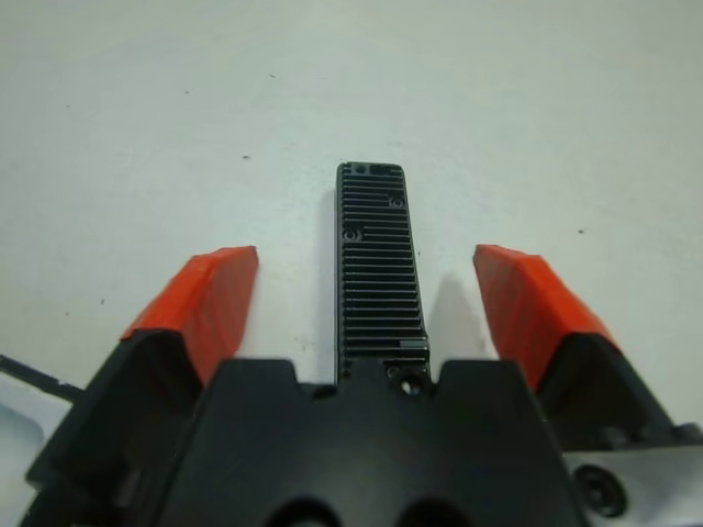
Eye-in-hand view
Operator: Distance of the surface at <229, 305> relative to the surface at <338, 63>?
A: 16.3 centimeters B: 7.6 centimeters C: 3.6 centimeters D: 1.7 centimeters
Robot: A
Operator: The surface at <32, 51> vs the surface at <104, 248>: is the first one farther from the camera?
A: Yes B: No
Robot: A
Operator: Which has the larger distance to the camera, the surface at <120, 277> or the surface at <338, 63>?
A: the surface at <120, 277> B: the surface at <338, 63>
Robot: B
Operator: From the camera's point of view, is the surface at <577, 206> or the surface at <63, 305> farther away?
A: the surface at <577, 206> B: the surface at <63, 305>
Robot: A
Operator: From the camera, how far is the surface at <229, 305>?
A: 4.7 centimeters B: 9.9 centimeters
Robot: B
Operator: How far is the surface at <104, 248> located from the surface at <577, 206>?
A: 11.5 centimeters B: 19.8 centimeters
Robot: B
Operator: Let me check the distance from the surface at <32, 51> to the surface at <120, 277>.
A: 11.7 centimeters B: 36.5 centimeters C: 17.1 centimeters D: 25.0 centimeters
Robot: C
